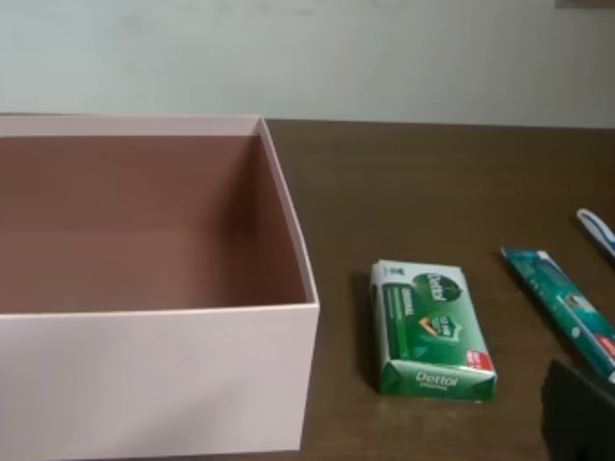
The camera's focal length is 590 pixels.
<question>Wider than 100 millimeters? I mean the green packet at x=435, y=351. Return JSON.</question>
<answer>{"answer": false}</answer>
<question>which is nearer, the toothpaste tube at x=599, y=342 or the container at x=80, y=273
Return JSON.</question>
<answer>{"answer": "toothpaste tube"}</answer>
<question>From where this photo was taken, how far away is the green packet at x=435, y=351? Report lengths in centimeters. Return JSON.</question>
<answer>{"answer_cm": 30.3}</answer>
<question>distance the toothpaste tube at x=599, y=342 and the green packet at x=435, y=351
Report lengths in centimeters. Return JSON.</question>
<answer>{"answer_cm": 9.9}</answer>
